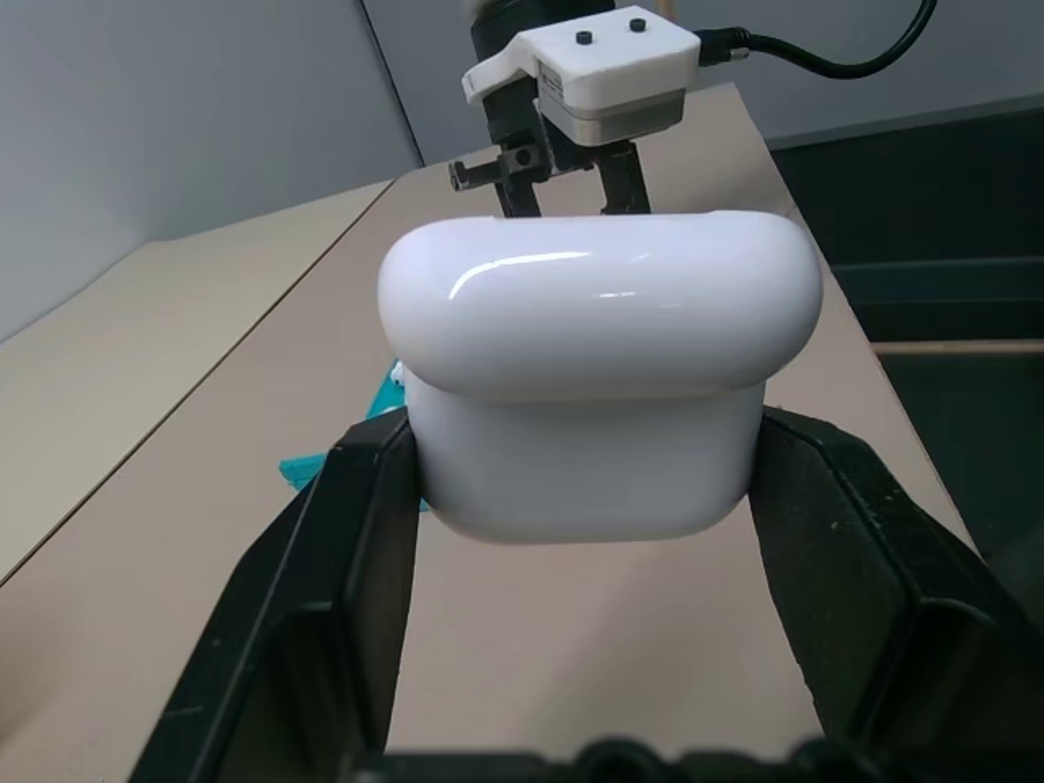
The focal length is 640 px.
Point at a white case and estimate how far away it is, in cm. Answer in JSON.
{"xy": [601, 384], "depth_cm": 7.2}
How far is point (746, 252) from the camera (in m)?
0.070
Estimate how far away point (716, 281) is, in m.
0.069
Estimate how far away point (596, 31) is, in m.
0.214
